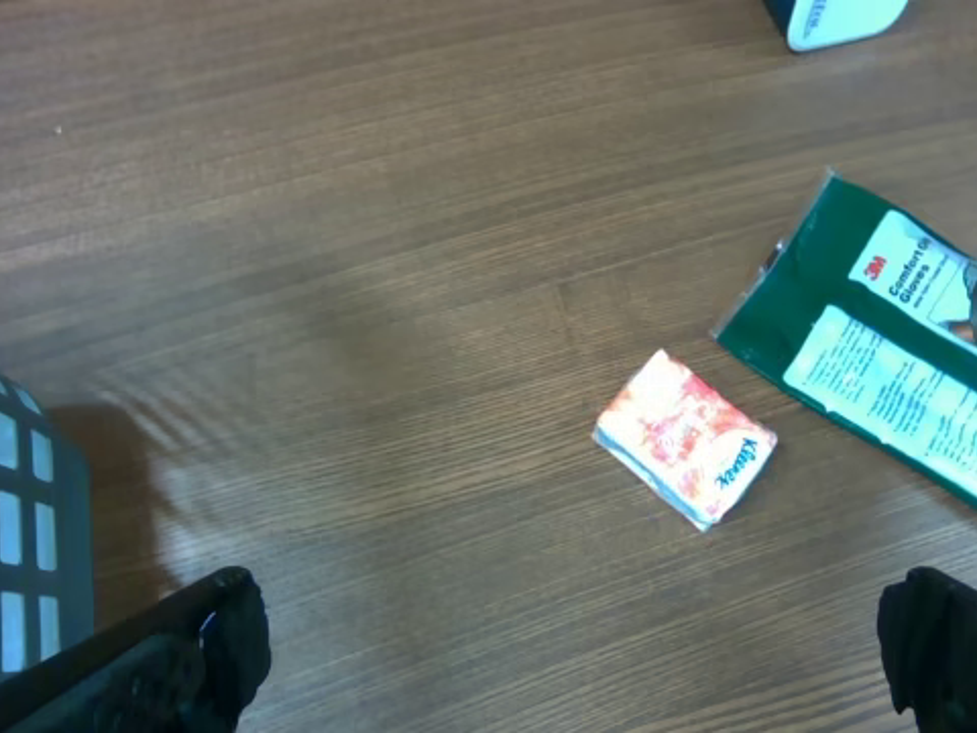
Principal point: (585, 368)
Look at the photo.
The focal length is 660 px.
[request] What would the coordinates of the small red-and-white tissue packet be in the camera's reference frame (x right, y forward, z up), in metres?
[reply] (0.043, 0.314, -0.029)
